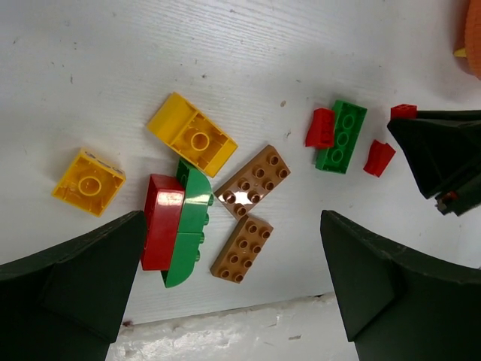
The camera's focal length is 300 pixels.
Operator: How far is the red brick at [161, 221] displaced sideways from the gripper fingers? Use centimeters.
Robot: Probably 4.9 centimeters left.
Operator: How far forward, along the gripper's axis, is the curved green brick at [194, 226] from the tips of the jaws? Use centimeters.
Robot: Roughly 2.9 centimeters ahead of the tips.
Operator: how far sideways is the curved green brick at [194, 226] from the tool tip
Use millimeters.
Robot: For the curved green brick at [194, 226]: 29 millimeters left.
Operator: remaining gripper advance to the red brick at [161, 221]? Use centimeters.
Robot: It's 2.6 centimeters.
